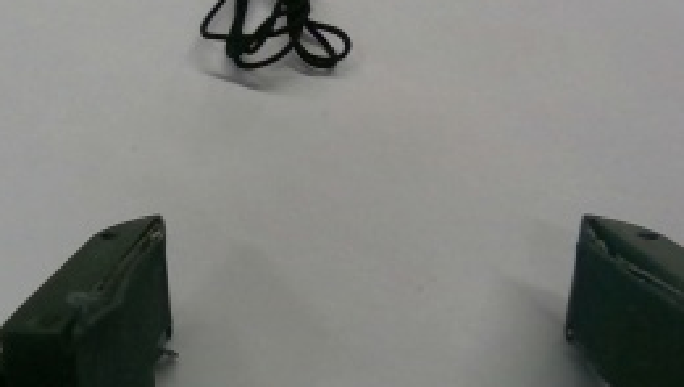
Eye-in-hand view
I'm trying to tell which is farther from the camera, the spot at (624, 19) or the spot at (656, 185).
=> spot at (624, 19)
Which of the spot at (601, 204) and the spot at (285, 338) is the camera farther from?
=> spot at (601, 204)
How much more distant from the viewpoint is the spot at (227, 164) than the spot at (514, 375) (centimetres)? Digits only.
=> 2.5
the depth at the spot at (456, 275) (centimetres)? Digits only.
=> 11.6
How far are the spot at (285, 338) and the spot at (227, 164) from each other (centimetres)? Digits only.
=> 4.4
